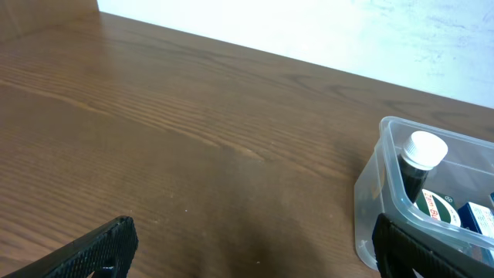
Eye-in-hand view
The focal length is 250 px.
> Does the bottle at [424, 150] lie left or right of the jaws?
Right.
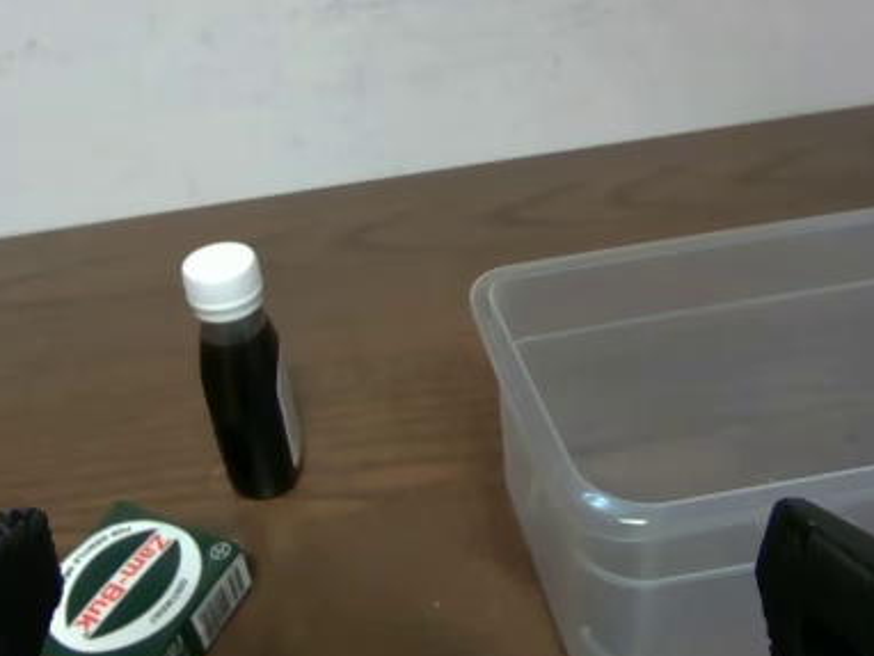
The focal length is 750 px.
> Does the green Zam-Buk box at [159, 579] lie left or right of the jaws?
Left.
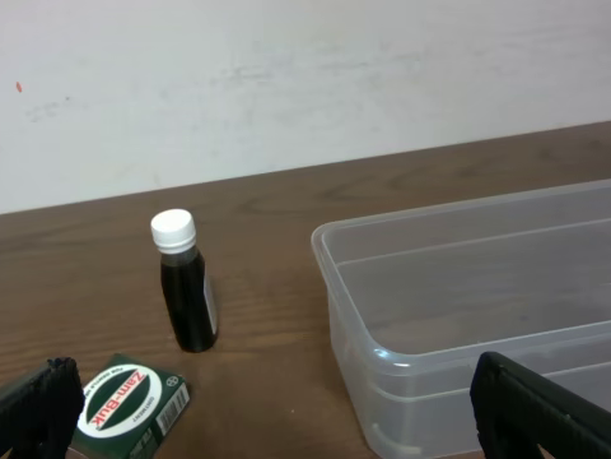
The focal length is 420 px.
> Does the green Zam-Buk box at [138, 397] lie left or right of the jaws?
Left.
